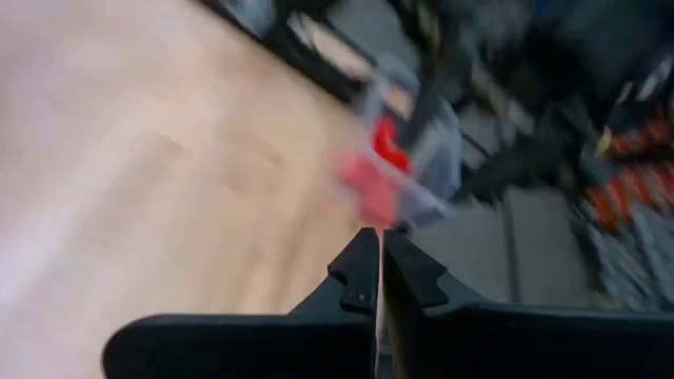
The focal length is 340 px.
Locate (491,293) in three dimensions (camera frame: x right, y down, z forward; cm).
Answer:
(102.6, 68.0, 229.9)

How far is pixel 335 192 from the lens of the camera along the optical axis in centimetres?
60.6

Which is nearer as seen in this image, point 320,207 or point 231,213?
point 231,213

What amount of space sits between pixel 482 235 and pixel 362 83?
7.046 ft

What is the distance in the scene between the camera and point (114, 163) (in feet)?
1.372

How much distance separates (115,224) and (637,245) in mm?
4029

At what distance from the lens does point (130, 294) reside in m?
0.369

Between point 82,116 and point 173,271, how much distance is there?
0.226 m

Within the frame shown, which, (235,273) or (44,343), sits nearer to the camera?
(44,343)

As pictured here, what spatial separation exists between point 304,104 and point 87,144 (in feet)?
1.198

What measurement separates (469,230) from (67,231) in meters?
2.452

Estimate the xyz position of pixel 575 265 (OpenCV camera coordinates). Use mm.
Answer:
(2255, 699, 3231)

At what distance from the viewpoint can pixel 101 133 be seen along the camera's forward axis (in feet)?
1.397

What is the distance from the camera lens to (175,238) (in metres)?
0.421

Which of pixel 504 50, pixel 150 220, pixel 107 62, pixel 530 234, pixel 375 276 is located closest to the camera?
pixel 375 276

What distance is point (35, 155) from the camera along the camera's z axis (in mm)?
375

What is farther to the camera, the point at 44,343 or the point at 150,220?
the point at 150,220

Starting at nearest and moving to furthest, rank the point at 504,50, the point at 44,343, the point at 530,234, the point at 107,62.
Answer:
1. the point at 504,50
2. the point at 44,343
3. the point at 107,62
4. the point at 530,234

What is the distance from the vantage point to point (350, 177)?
550 mm

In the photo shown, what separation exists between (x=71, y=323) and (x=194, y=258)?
132mm

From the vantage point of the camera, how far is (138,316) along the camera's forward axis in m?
0.365

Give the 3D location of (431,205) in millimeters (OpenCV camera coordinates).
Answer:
(141, 20, 528)

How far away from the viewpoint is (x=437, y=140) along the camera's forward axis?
65.1 centimetres
